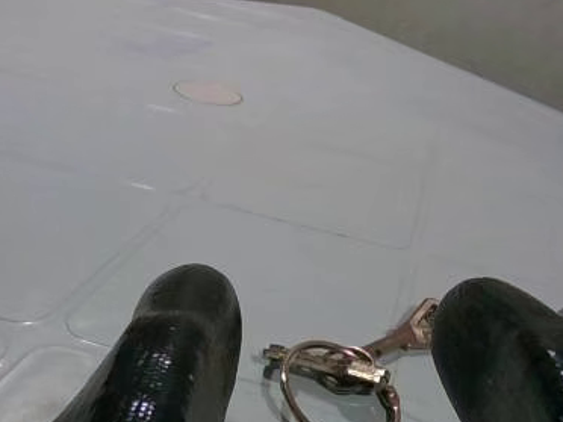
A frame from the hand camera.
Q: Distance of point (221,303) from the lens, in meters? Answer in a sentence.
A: The estimated depth of point (221,303) from the camera is 0.095 m.
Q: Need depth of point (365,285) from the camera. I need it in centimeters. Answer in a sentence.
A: Seen from the camera, point (365,285) lies at a depth of 24.4 cm.
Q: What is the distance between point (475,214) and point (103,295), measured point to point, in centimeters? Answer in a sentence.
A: The real-world distance between point (475,214) and point (103,295) is approximately 21.3 cm.
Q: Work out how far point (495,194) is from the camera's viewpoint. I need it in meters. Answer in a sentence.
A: Seen from the camera, point (495,194) lies at a depth of 0.373 m.
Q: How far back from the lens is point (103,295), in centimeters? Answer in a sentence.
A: The distance from the camera to point (103,295) is 20.7 cm.
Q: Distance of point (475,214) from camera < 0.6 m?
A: yes
